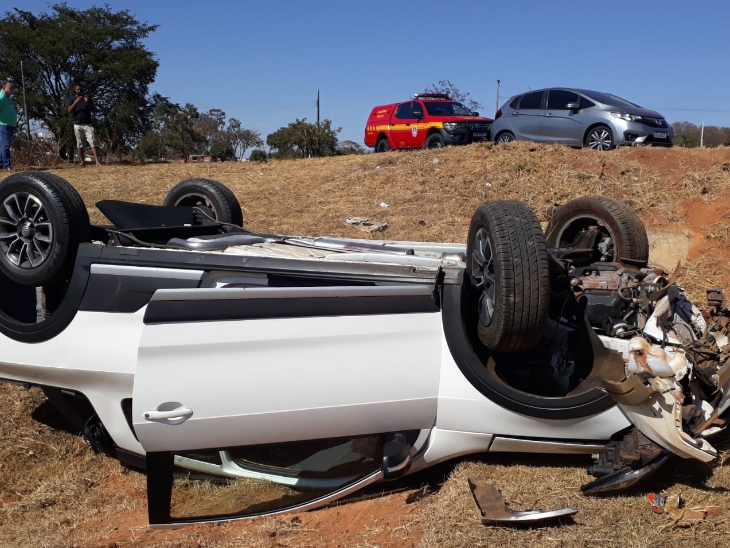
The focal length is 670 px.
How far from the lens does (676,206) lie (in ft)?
29.8

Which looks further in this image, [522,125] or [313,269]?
[522,125]

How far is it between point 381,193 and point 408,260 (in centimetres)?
832

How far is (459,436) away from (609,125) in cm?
1094

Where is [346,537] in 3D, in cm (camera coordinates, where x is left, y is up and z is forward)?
(9, -123, 310)

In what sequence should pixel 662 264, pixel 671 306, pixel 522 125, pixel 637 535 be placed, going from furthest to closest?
pixel 522 125 > pixel 662 264 > pixel 671 306 > pixel 637 535

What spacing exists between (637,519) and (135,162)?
68.1 feet

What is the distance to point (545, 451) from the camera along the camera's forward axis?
10.9 feet

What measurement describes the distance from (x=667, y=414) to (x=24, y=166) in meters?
16.5

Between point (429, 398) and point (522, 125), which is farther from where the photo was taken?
point (522, 125)

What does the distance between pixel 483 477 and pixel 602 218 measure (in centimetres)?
220

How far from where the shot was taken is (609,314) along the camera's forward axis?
3562 mm

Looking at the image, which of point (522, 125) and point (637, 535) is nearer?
point (637, 535)

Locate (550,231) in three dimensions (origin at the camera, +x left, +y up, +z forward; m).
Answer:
(-1.40, 0.32, 5.05)

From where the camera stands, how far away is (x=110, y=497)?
3.76 meters

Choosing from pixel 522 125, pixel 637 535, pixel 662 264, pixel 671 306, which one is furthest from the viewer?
pixel 522 125

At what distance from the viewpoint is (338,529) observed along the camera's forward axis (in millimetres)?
3181

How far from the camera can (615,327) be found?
3.52 meters

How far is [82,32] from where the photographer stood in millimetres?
32702

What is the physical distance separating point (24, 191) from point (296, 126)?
29692 millimetres

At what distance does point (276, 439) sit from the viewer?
3.08 m

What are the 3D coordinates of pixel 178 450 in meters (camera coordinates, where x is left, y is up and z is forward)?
(0.85, -0.80, 3.02)

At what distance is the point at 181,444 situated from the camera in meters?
3.01
